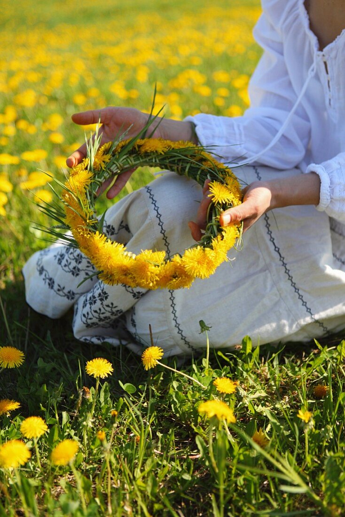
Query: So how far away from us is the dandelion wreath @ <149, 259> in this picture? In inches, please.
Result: 39.8 inches.
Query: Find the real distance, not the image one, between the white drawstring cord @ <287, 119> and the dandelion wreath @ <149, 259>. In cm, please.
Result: 36.4 centimeters.
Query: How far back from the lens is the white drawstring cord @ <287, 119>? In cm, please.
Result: 120.7 centimeters.
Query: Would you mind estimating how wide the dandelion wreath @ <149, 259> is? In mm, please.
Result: 246 millimeters.
